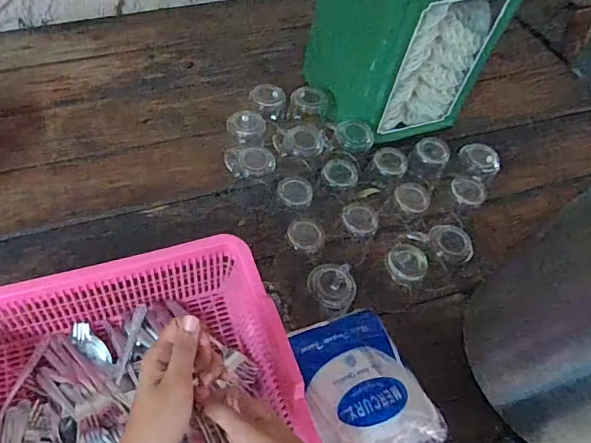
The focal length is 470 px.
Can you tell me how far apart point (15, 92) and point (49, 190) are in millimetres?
247

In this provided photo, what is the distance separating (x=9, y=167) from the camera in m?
0.727

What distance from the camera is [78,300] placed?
59.1 centimetres

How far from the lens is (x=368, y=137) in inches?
31.01

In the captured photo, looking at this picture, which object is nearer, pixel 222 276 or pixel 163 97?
pixel 222 276

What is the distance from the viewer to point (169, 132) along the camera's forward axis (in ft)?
2.693

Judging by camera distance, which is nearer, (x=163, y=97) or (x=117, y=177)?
(x=117, y=177)

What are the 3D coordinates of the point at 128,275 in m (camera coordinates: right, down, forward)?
(-0.227, 0.073, 0.611)

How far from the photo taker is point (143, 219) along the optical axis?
0.720 meters

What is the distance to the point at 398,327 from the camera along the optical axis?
714 millimetres

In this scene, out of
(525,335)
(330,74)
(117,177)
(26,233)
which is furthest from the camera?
(330,74)

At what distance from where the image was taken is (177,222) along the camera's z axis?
2.398 ft

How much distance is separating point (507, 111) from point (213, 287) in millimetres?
760

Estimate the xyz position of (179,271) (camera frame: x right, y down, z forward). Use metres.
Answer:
(-0.162, 0.068, 0.631)

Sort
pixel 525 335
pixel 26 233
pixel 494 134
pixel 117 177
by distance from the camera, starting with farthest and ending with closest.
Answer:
pixel 494 134 → pixel 117 177 → pixel 26 233 → pixel 525 335

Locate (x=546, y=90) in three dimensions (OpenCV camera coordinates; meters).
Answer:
(0.518, -0.278, 1.073)

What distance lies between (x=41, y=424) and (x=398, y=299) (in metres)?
0.503

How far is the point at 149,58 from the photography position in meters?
0.934

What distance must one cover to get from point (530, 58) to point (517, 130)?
0.769 feet

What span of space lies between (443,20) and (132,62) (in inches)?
22.74

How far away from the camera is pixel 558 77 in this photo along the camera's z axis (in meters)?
1.069

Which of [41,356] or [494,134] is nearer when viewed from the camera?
[41,356]

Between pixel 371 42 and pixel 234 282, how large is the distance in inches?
16.48
